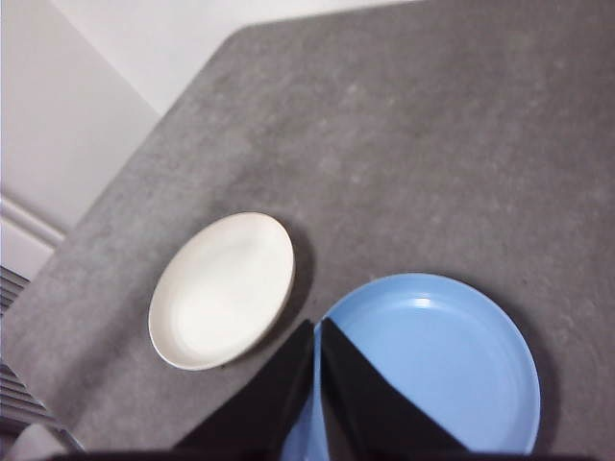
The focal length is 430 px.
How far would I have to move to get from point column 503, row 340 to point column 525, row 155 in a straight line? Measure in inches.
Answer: The distance is about 8.1 inches.
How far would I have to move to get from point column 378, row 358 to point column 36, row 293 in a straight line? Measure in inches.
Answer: The distance is about 24.1 inches.
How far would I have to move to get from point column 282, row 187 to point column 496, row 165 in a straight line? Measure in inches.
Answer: The distance is about 10.7 inches.
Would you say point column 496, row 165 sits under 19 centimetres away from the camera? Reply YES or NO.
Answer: NO
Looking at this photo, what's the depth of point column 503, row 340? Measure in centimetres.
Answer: 34.5 centimetres from the camera.
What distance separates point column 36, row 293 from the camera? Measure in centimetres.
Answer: The camera is 72.0 centimetres from point column 36, row 293.
